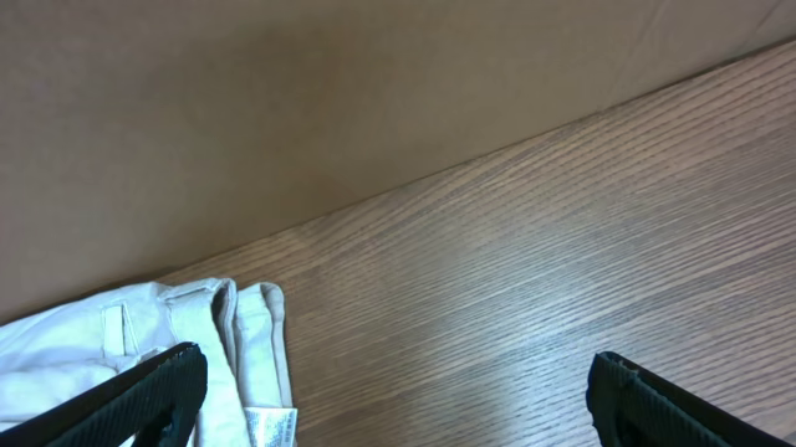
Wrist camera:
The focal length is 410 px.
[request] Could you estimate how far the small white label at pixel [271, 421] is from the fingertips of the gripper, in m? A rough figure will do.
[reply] ~0.25 m
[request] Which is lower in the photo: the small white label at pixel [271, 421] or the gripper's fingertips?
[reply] the small white label at pixel [271, 421]
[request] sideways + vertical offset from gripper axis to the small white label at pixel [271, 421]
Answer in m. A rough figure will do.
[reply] left by 0.09 m, then down by 0.19 m
